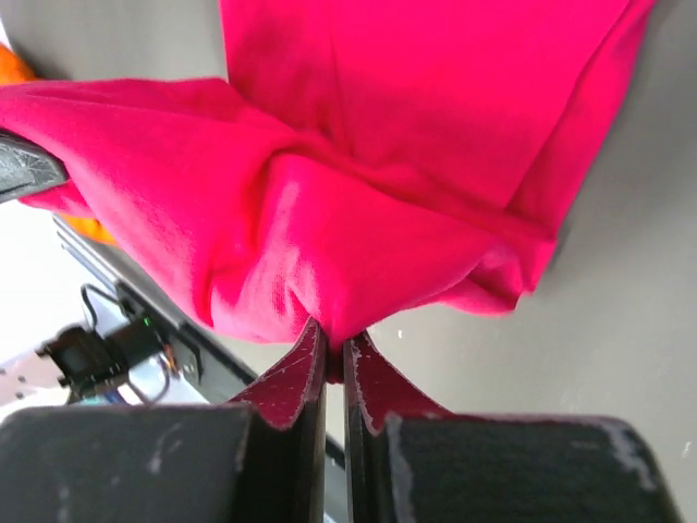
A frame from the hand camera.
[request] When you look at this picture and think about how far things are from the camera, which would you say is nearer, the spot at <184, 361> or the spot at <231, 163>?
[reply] spot at <231, 163>
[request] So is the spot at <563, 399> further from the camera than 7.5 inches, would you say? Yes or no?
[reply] yes
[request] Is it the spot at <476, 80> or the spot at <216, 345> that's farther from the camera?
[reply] spot at <216, 345>
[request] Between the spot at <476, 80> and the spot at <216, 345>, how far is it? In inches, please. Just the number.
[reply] 17.9
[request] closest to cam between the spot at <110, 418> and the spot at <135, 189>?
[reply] spot at <110, 418>
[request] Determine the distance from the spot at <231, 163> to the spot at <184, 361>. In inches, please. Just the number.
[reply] 19.2
